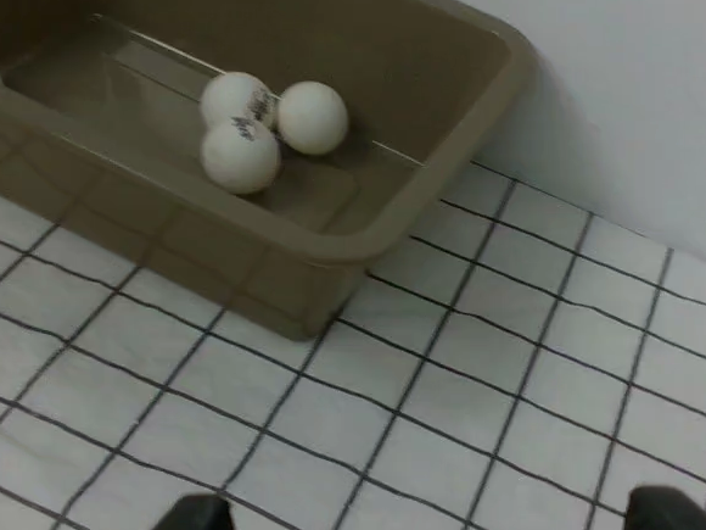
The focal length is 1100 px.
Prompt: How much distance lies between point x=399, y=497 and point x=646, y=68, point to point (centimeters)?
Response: 26.3 cm

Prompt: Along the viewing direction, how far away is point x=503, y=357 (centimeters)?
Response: 57.0 cm

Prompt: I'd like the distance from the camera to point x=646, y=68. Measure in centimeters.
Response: 57.8 cm

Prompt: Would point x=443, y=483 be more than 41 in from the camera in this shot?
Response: No

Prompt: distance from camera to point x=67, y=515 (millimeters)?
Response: 439 mm

